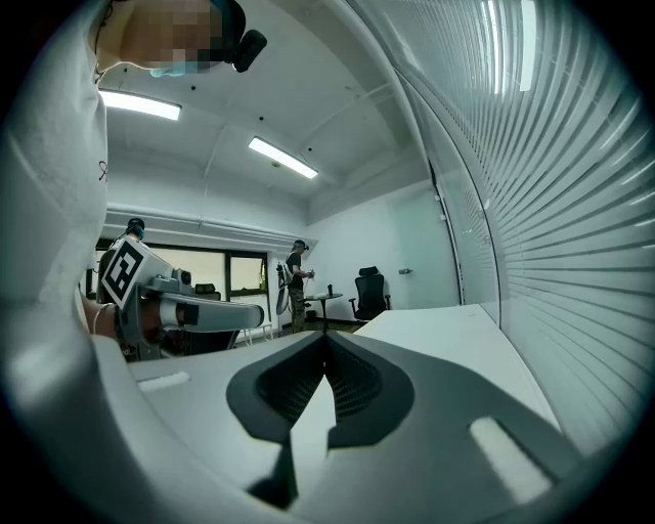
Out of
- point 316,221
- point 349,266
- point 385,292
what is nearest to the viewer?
point 385,292

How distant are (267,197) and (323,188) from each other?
1528 mm

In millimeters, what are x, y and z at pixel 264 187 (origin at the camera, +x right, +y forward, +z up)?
(-1557, 3510, 1701)

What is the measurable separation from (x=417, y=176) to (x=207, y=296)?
14.468 feet

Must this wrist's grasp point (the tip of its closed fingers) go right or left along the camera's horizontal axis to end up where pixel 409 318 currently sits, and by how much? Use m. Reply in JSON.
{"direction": "right", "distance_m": 0.457}

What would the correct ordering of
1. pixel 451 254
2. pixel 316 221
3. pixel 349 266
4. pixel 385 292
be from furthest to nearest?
pixel 316 221 > pixel 349 266 > pixel 385 292 > pixel 451 254

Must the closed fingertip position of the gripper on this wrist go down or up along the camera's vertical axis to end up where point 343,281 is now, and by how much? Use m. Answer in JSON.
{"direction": "down", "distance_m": 0.528}

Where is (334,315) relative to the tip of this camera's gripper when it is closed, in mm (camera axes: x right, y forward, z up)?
(169, 3478, -1378)

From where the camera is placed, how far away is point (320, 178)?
3670 millimetres

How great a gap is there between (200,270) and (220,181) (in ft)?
6.196

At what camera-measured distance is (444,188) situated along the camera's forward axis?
121.8 centimetres

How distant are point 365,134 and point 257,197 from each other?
2.713m

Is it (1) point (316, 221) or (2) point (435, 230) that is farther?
(1) point (316, 221)

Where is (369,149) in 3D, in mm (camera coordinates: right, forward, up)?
(910, 2875, 2278)

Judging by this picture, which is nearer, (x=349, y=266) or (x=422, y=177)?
(x=422, y=177)

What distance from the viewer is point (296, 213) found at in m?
4.202

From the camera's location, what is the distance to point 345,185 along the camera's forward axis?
363.3 centimetres

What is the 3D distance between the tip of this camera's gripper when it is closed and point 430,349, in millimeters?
513

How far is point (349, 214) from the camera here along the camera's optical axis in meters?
3.488

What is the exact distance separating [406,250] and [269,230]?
8.762ft

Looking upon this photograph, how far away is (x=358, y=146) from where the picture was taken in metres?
2.776

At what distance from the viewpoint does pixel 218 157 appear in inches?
91.61

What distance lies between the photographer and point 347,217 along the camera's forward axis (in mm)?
3517

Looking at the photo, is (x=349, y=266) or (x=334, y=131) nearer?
(x=334, y=131)

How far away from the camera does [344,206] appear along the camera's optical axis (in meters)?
3.611

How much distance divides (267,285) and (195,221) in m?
2.090

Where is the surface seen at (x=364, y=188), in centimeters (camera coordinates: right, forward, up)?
(84.1, 326.9, 151.8)
